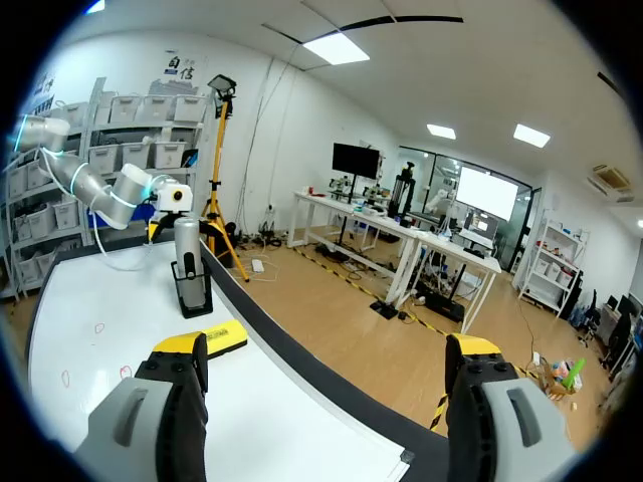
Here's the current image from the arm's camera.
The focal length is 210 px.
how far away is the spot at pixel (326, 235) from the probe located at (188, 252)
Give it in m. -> 3.25 m
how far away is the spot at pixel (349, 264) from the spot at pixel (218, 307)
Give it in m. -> 2.31 m
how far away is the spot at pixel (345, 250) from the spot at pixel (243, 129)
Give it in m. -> 2.01 m
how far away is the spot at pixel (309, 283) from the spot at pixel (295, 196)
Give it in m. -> 1.14 m
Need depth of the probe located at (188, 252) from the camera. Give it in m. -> 0.33 m
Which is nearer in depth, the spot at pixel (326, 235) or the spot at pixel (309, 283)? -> the spot at pixel (309, 283)
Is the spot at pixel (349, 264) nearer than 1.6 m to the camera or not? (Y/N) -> N
